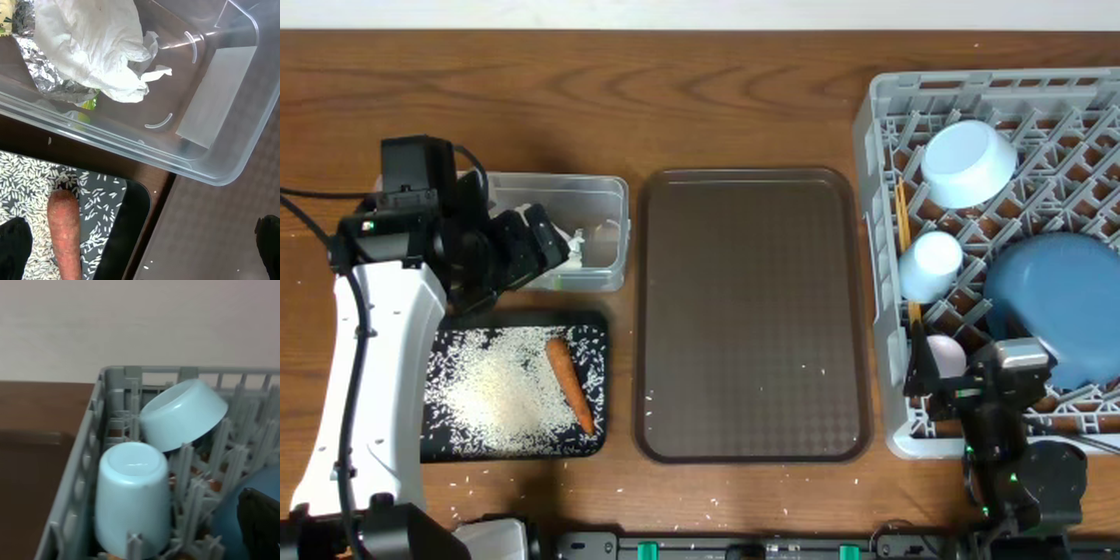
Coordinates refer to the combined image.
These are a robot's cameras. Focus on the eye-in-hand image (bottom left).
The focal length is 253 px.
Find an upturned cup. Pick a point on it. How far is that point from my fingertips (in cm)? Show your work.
Where the fingertips would meet: pixel (107, 511), depth ≈ 9.5 cm
Upturned cup: pixel (133, 494), depth ≈ 19.4 cm
Ahead = object depth − fingertip depth = 19.4 − 9.5 = 9.9 cm
Right of the fingertips ≈ 2.0 cm
Down from the fingertips ≈ 2.3 cm
Total distance = √(ahead² + right² + down²) = √(9.9² + 2.0² + 2.3²) = 10.4 cm
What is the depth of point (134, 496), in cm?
19.5
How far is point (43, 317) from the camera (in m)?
0.565
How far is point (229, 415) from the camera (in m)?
0.427
